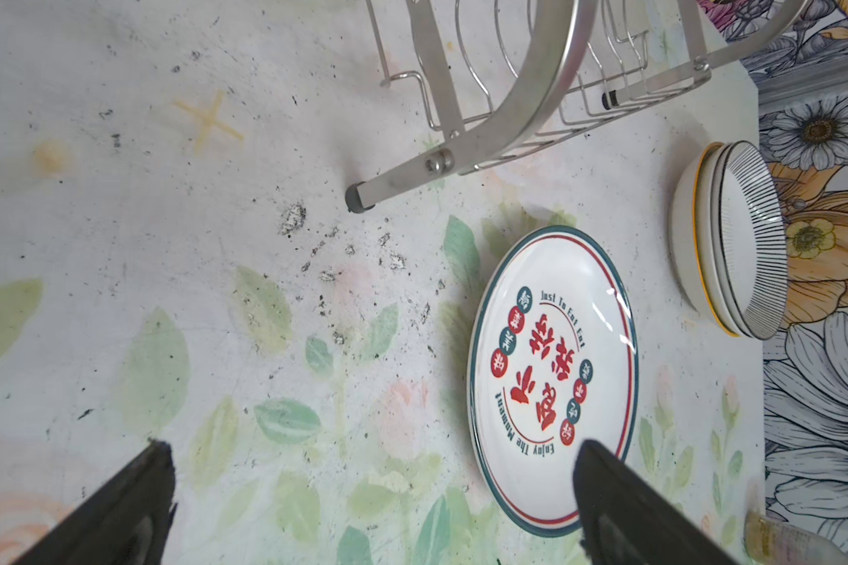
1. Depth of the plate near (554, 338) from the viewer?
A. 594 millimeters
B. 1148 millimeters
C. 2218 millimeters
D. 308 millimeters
D
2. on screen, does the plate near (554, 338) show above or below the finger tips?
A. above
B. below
A
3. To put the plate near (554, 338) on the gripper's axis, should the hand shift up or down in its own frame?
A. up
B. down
B
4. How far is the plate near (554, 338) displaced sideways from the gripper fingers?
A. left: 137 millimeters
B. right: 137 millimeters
B
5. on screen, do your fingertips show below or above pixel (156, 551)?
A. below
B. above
B
